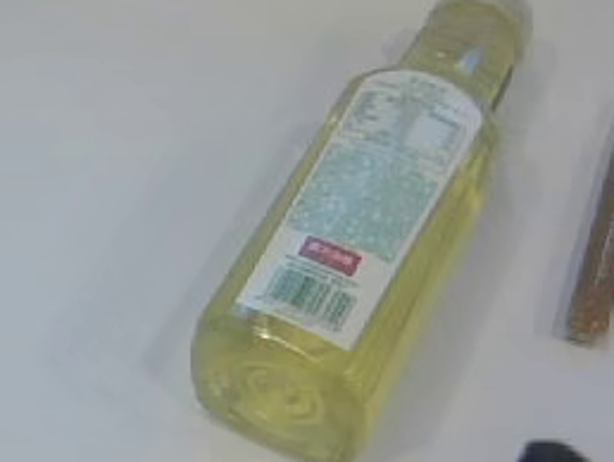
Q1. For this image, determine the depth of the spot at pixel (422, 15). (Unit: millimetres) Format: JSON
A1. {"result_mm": 528}

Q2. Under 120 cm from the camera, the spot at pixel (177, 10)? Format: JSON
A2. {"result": true}

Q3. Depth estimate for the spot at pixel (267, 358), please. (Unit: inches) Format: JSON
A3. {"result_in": 13.7}

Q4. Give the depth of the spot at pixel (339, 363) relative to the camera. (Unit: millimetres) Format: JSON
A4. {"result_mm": 343}

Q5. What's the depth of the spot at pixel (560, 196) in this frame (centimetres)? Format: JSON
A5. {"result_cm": 47.2}

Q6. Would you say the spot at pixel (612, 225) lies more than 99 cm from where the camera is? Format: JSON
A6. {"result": false}

